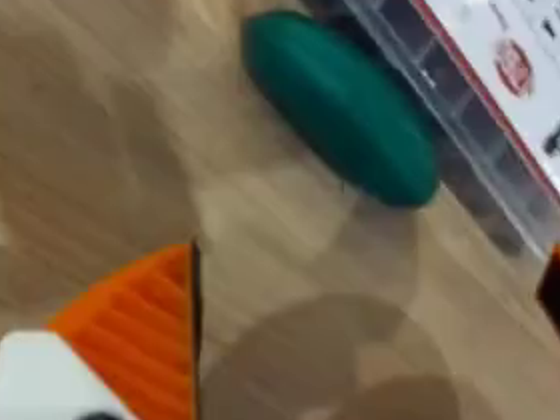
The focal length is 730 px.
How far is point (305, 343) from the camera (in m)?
0.281
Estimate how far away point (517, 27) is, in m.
0.260
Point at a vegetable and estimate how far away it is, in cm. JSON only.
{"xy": [341, 107], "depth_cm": 24.0}
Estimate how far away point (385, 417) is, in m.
0.305
